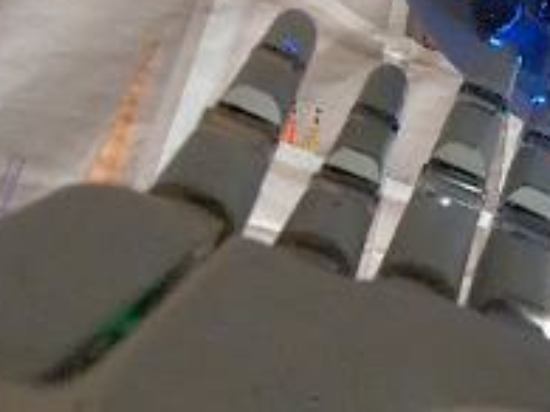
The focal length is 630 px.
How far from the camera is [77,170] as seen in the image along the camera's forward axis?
554 millimetres

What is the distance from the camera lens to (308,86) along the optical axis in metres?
0.629

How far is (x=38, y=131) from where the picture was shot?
549 millimetres

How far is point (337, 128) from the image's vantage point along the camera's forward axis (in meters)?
0.634

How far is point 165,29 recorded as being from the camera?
0.583 meters
